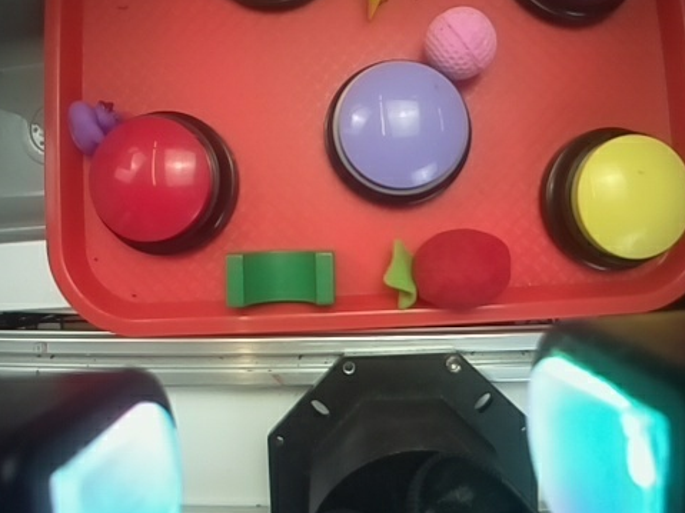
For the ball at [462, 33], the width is 4.0 centimetres.
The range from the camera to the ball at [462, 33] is 26.2 centimetres.
